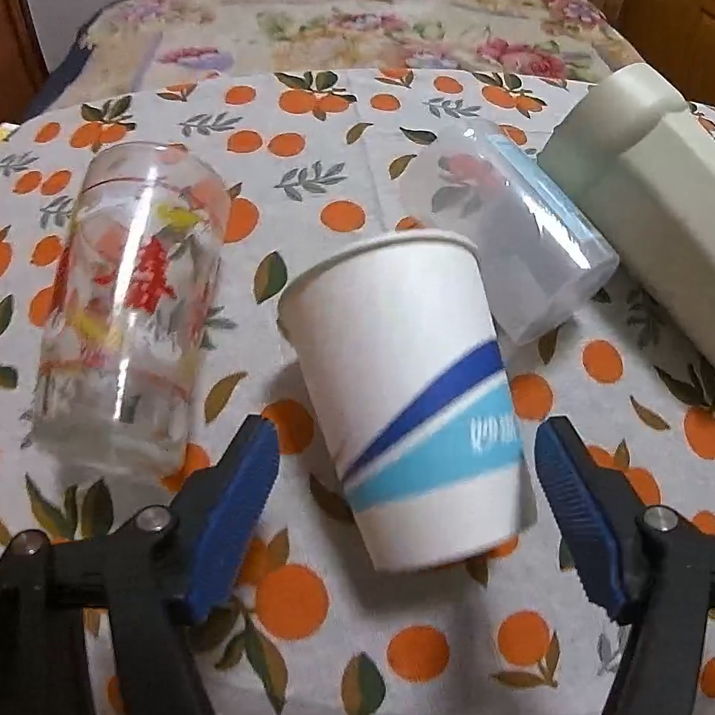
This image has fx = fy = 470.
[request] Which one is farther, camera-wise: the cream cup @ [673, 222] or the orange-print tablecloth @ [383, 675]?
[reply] The cream cup.
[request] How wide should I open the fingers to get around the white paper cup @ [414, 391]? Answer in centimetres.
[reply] About 5.4 cm.
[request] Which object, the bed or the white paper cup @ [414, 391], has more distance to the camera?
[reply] The bed.
